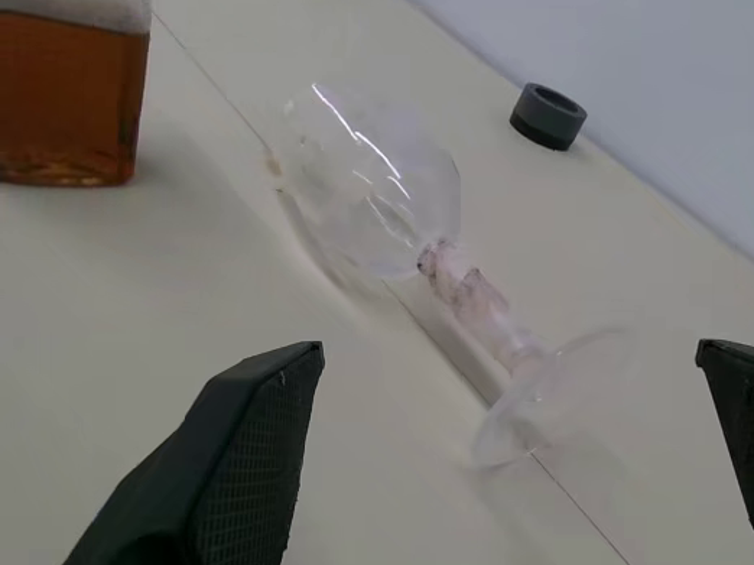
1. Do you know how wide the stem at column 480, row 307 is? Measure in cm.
2.1 cm
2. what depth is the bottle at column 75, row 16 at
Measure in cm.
Estimated at 18.9 cm.
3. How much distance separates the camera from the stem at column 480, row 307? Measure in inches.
9.1 in from the camera.
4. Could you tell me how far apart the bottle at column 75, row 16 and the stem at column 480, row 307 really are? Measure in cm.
It's about 17.5 cm.
